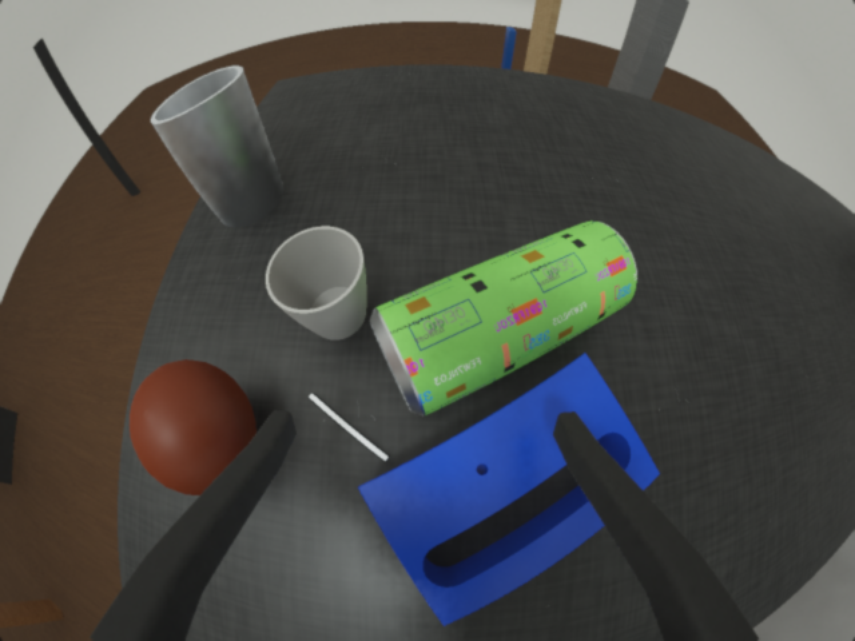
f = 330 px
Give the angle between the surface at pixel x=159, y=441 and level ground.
23°
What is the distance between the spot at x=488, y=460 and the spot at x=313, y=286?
13.1 cm
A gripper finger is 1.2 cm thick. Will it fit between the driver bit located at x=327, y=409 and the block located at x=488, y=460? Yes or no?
no
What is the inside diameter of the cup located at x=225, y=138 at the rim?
6.1 cm
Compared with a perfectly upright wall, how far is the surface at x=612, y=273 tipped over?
60°
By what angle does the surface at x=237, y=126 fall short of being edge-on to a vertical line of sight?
1°
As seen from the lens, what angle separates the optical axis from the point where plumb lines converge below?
25°
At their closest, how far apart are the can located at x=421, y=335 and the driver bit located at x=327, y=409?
2.6 cm
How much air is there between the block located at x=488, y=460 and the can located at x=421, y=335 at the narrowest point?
1.0 cm
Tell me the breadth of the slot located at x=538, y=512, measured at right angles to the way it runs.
2.1 cm
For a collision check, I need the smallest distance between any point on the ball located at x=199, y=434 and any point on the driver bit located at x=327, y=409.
3.1 cm
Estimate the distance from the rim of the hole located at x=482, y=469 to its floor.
0.7 cm
